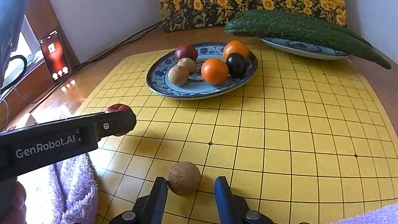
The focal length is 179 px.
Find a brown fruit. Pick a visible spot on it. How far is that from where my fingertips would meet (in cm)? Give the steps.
Where the fingertips would meet: at (193, 184), depth ≈ 12.9 cm
Brown fruit: at (183, 178), depth ≈ 11.7 cm
Forward = object depth - fingertip depth = 11.7 - 12.9 = -1.2 cm
Right of the fingertips ≈ -0.7 cm
Down from the fingertips ≈ -0.8 cm
Straight-line distance = √(forward² + right² + down²) = √((-1.2)² + (-0.7)² + (-0.8)²) = 1.6 cm
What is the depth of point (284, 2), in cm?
28.9
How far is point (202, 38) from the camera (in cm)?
34.2
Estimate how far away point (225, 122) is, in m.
0.169
